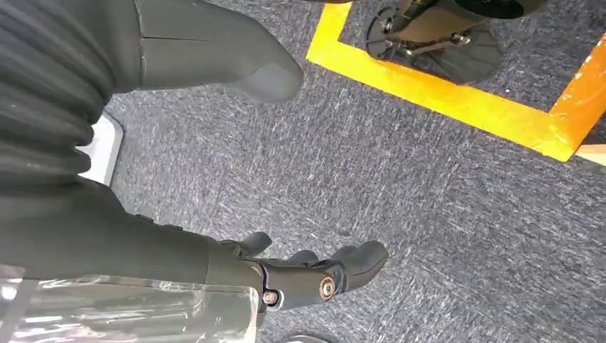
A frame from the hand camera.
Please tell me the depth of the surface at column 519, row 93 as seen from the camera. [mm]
Roughly 559 mm.

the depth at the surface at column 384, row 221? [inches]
Roughly 27.4 in.

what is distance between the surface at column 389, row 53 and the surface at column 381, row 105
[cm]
Roughly 10.6 cm.

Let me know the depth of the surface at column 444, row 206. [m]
Roughly 0.638 m.

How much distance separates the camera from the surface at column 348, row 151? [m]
Roughly 0.718 m.

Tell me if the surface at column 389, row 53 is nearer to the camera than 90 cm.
Yes.

